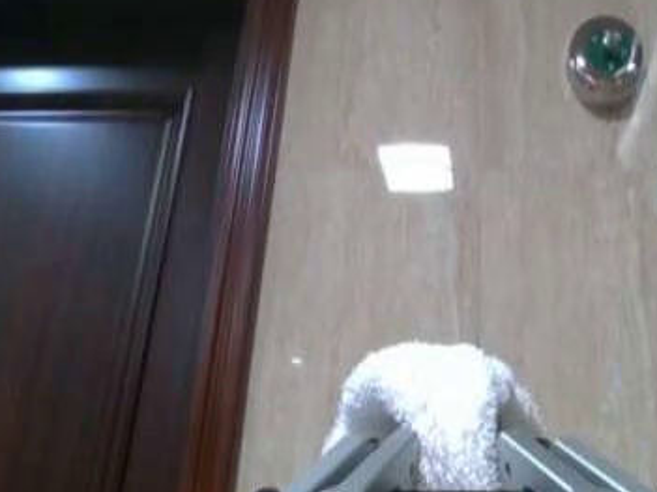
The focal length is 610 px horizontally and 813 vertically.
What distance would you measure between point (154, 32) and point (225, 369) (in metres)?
0.454

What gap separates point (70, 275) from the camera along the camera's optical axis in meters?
0.862

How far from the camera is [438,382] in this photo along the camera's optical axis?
0.178 meters

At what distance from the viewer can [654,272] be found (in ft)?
2.012

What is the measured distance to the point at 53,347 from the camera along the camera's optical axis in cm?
83.6

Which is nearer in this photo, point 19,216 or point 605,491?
point 605,491

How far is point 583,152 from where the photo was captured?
0.674m

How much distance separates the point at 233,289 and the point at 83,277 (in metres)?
0.265

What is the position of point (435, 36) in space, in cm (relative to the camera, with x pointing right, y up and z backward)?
(13.8, 20.3, -76.6)

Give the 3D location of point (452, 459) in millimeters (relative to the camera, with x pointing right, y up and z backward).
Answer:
(34, -43, -163)

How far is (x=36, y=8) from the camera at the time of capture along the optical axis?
0.980 metres

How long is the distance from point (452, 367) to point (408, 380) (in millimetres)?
13

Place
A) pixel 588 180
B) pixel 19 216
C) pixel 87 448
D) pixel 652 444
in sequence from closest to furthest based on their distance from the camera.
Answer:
pixel 652 444, pixel 588 180, pixel 87 448, pixel 19 216

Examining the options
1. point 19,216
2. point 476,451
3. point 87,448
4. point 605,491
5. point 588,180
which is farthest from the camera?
point 19,216

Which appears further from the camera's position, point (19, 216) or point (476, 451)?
point (19, 216)

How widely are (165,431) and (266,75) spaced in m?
0.345

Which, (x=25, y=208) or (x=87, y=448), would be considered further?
(x=25, y=208)

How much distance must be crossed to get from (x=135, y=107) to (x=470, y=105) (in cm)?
48.4

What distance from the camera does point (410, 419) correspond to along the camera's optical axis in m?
0.174

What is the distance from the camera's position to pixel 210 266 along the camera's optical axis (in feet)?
2.347

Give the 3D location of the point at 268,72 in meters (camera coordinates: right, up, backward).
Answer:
(-0.072, 0.164, -0.777)

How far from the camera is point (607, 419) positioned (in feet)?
1.898

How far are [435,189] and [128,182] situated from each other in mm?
440
